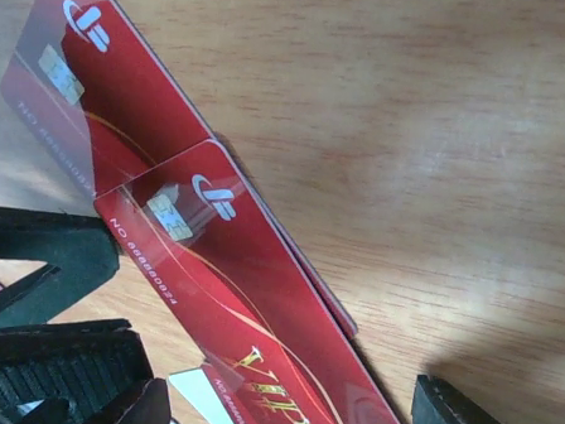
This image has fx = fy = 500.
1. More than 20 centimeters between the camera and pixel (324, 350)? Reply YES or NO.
NO.
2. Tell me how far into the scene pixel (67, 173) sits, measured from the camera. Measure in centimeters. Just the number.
12.4
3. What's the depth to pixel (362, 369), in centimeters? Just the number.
10.1
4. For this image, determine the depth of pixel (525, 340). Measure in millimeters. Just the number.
74
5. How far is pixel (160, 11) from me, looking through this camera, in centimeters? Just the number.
7.7
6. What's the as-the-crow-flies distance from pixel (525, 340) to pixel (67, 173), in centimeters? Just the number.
10.7
